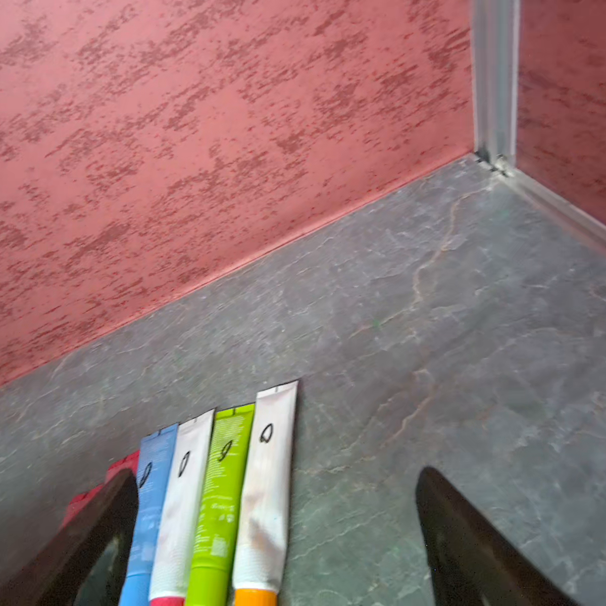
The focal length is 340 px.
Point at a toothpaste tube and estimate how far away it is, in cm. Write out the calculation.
Location: (263, 518)
Edges: (242, 490), (289, 496)
Apparent size = √((289 − 242)² + (496 − 490)²) = 47 px
True size ≈ 3.8 cm
Distance from the camera = focal length × true size / apparent size = 340 × 3.8 / 47 = 27.5 cm
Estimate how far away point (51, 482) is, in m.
0.411
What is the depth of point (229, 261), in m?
0.532
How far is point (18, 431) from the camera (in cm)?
50.5
